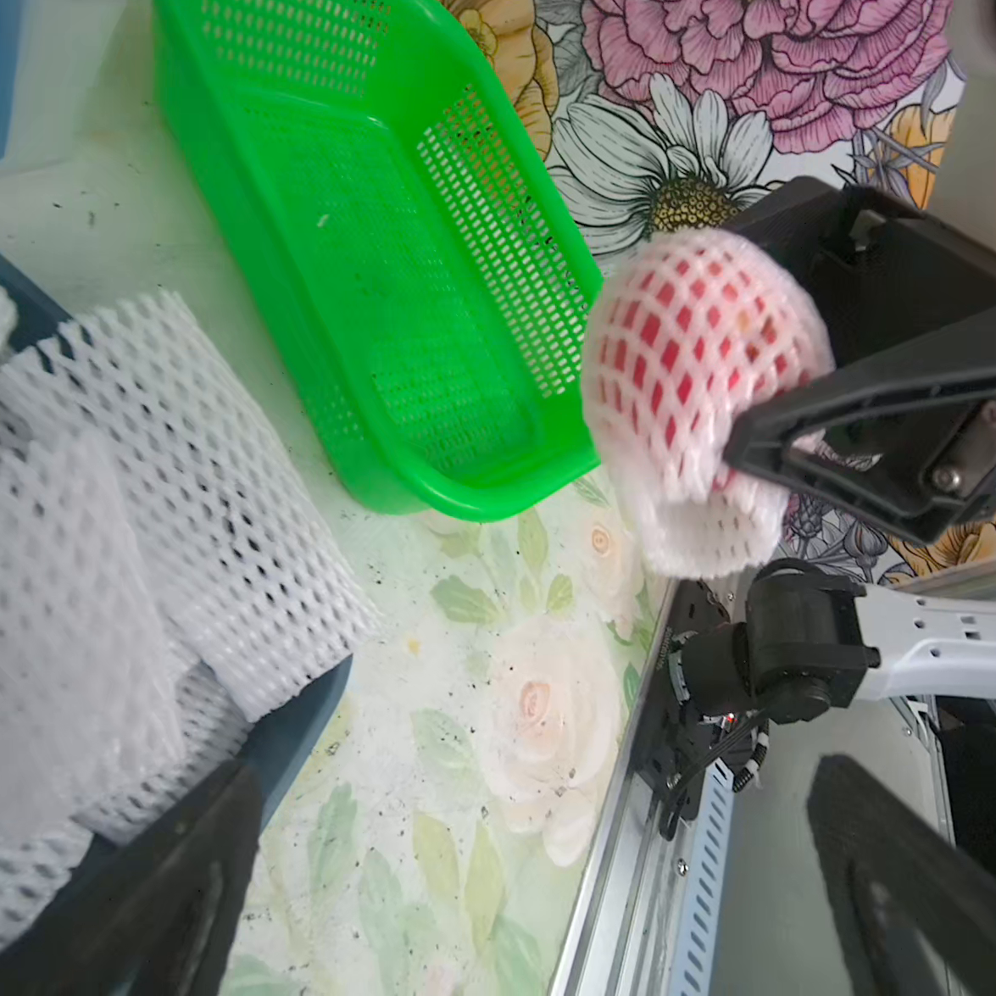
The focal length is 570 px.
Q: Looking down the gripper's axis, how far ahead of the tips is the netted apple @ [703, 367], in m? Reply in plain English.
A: The forward distance from the fingertips along the gripper's axis to the netted apple @ [703, 367] is 0.077 metres.
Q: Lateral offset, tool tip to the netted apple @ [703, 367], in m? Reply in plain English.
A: To be in line with the netted apple @ [703, 367], the fingertips should slide 0.040 metres to the right.
